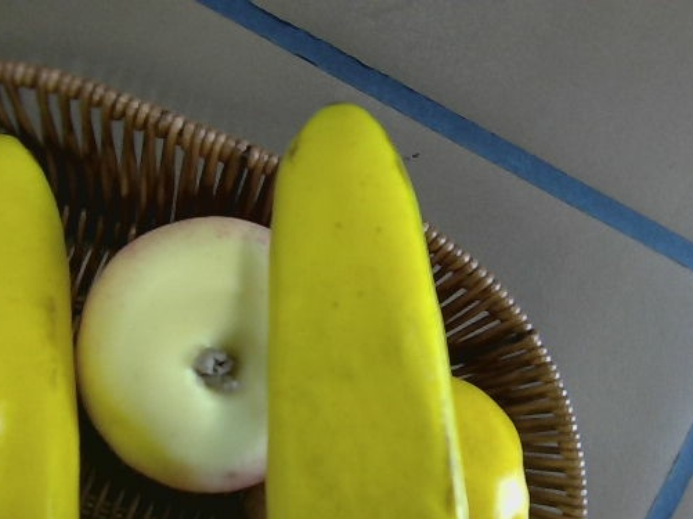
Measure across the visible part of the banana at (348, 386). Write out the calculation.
True size ≈ 3.3 cm
Endpoints: (270, 392), (450, 380)
Size in the image = √((450 - 270)² + (392 - 380)²) = 180 px
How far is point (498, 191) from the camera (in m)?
0.248
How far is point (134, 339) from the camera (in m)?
0.162
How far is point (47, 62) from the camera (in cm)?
22.9
